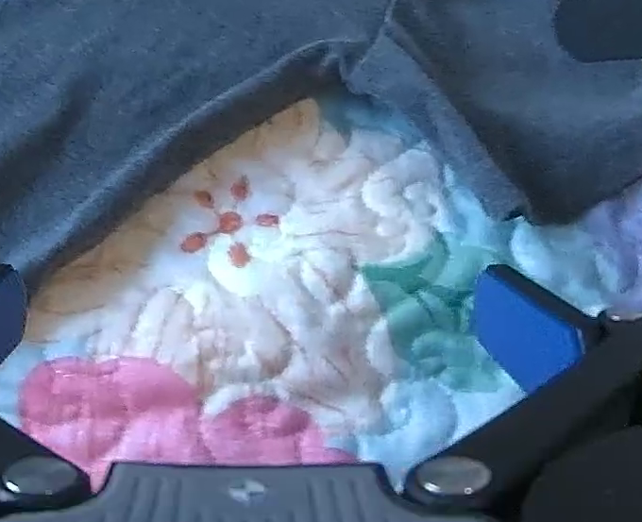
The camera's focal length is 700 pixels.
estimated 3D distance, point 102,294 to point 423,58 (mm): 163
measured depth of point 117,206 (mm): 264
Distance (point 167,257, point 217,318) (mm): 32
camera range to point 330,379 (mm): 251
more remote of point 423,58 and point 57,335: point 423,58
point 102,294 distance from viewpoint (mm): 257
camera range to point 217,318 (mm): 256
